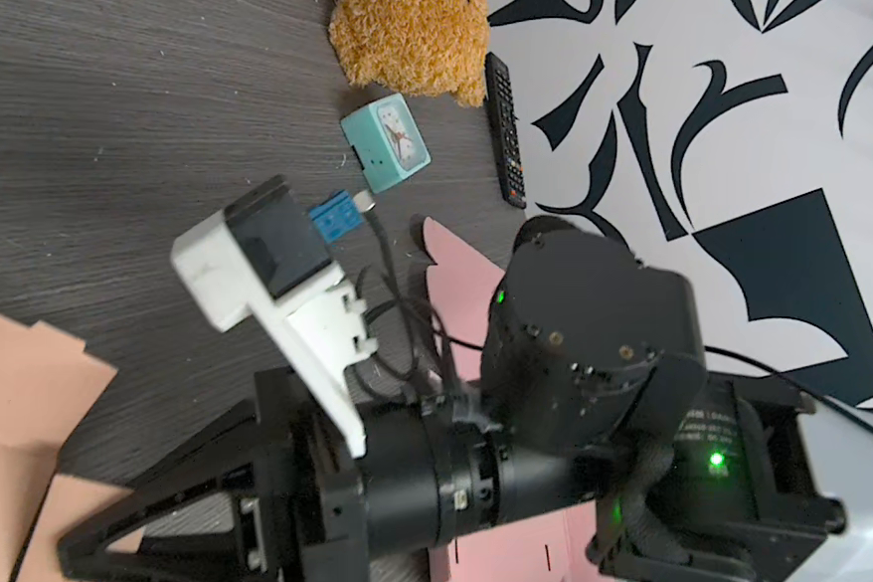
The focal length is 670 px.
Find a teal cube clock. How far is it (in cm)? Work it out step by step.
Position in the image: (386, 136)
Edges: (368, 105), (403, 179)
Size in pixels = √((403 − 368)² + (179 − 105)²) = 82 px
Real size ≈ 5.8 cm
Depth = focal length × real size ÷ size in pixels = 670 × 5.8 ÷ 82 = 47.4 cm
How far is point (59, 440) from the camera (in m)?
0.262
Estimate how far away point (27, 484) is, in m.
0.253
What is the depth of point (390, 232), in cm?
52.8
